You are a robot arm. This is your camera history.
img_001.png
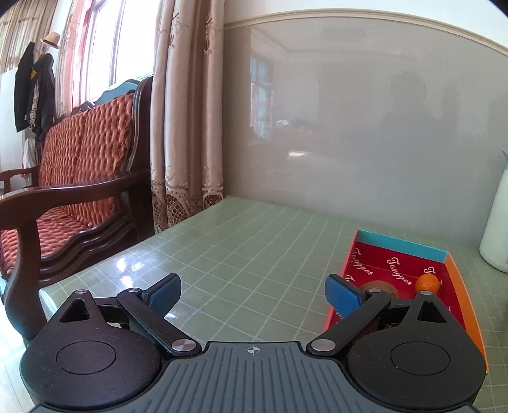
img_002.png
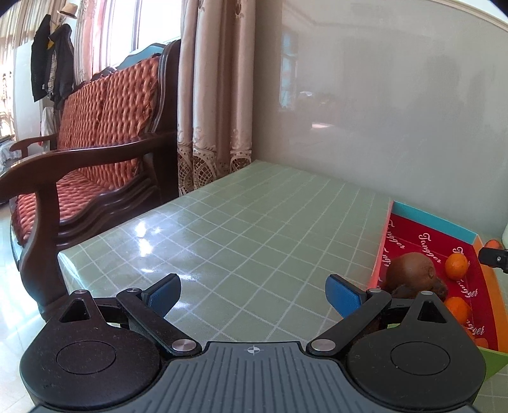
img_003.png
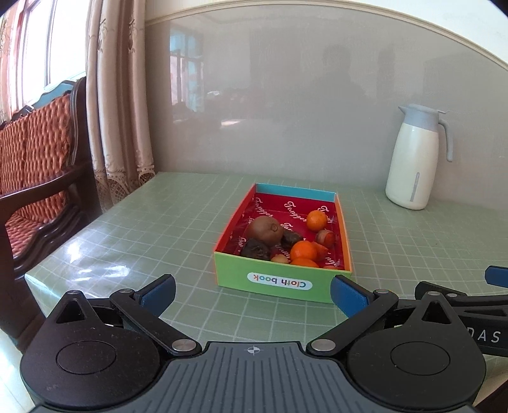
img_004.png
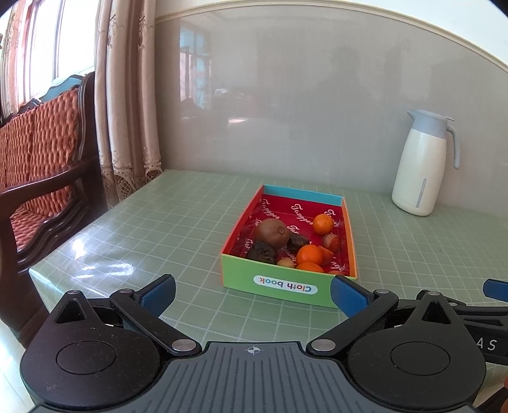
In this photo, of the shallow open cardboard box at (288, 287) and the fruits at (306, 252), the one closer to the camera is the shallow open cardboard box.
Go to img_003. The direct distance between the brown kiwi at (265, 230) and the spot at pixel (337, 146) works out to 40.2cm.
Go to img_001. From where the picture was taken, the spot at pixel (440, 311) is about 6.9cm away.
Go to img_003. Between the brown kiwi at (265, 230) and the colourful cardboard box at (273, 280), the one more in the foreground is the colourful cardboard box.
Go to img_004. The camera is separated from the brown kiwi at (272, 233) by 33.4cm.
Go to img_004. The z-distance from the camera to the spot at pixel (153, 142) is 66.2cm.
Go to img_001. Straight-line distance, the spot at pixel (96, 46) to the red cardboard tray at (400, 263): 200.9cm.
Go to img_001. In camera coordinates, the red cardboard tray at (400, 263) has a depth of 31.5cm.
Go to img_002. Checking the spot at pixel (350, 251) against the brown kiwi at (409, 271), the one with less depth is the brown kiwi at (409, 271).
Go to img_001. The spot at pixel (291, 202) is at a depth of 61.7cm.
